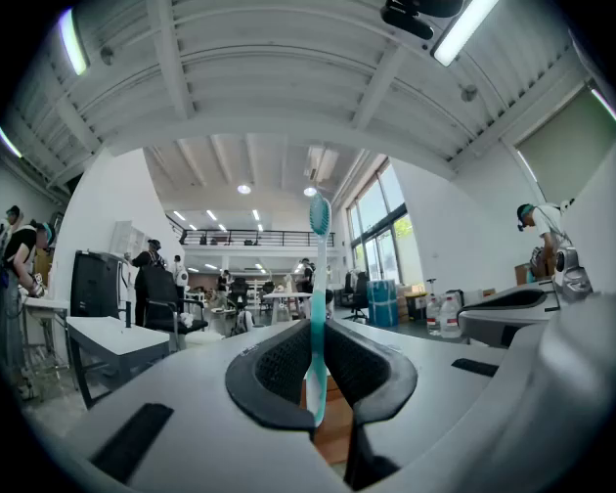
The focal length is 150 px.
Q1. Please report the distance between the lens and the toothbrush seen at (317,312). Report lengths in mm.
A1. Looks like 101 millimetres.

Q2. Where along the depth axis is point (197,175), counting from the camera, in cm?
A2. It's about 493.6 centimetres away.

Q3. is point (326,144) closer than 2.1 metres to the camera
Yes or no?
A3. No.

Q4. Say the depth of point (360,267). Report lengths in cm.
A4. Roughly 544.4 centimetres from the viewpoint.

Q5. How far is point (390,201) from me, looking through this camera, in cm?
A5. Approximately 369.2 centimetres.

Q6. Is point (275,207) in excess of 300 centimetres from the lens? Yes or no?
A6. Yes.

